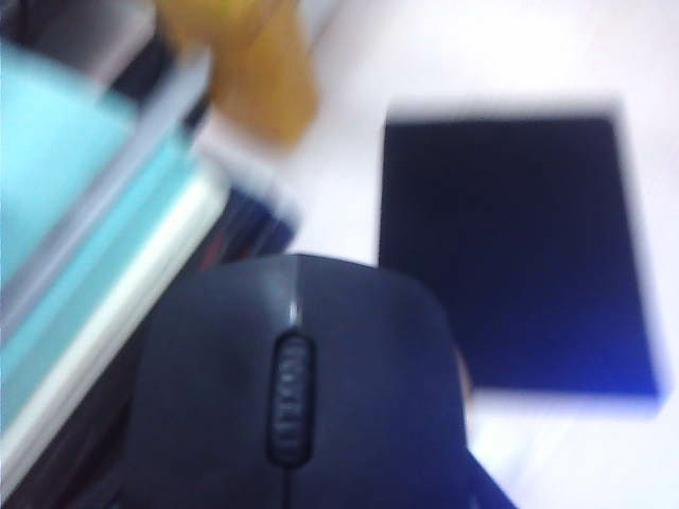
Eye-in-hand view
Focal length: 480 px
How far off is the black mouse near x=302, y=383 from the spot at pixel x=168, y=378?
2.3 cm
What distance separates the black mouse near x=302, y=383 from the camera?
Roughly 7.5 cm from the viewpoint.
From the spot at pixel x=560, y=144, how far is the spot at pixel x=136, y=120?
It's about 30.2 cm.
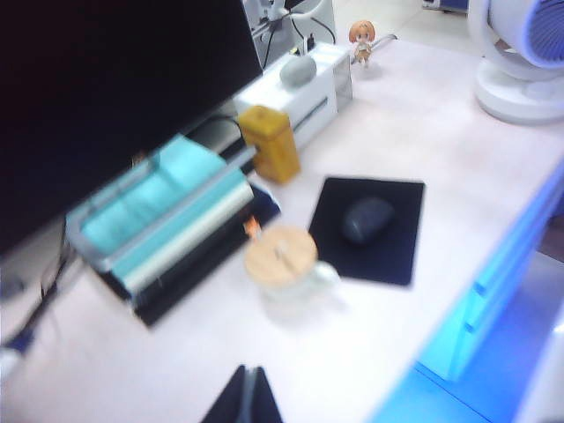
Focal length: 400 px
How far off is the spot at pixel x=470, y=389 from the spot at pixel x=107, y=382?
104.6 cm
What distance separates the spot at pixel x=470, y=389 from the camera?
Roughly 119.2 cm from the viewpoint.
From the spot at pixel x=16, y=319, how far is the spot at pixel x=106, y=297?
It's about 15.9 cm.
